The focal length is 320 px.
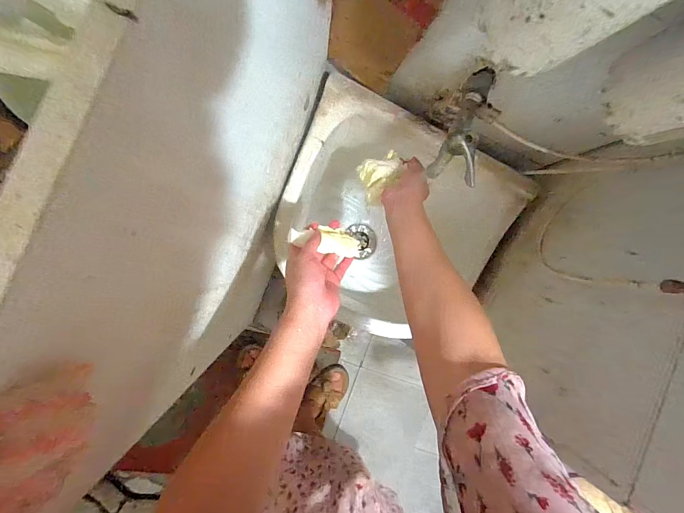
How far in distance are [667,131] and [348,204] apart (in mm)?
638

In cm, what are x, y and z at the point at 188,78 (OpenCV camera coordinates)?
(-9.0, -10.4, 19.0)

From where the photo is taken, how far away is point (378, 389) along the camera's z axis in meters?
1.120

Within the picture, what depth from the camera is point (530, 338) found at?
19.75 inches

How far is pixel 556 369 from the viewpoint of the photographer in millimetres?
449

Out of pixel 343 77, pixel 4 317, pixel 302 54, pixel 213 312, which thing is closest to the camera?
pixel 4 317

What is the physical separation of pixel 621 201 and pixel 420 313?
324 millimetres

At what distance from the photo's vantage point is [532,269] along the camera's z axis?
1.834 feet

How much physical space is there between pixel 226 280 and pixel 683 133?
496 millimetres

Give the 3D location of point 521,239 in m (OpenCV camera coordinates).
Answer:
(0.328, -0.032, 0.594)

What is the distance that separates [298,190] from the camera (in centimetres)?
60.9

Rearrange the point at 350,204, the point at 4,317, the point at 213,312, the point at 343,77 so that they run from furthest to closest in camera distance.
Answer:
the point at 350,204 → the point at 343,77 → the point at 213,312 → the point at 4,317

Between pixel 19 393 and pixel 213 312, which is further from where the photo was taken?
pixel 213 312

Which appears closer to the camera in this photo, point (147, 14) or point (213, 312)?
point (147, 14)

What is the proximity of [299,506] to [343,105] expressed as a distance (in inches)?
28.90

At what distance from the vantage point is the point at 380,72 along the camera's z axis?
512 millimetres

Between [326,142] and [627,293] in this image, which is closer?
[627,293]

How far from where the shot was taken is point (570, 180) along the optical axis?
1.685 ft

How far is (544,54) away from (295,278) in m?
0.309

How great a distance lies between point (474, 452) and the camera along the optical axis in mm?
246

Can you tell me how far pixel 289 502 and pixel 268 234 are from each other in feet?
1.692

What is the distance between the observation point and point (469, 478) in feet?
0.797

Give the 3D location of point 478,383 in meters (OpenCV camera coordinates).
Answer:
(0.121, 0.112, 0.286)
